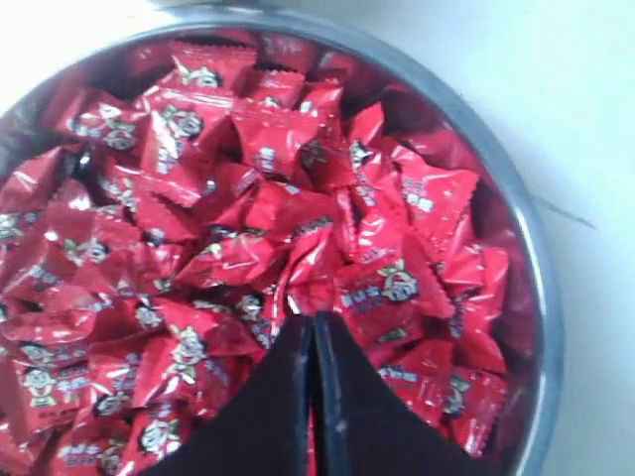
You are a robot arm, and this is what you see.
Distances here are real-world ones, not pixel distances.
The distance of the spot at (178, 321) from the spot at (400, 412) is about 113 mm.
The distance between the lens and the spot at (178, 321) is 170 mm.
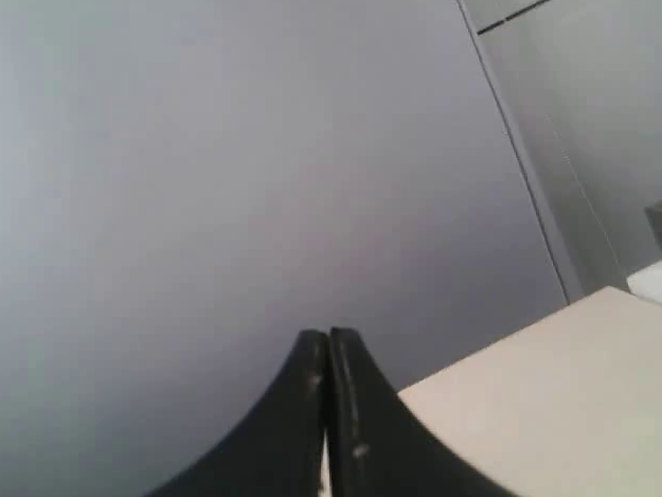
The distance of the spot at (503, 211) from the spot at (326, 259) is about 326 mm.
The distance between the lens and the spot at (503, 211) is 924 mm.
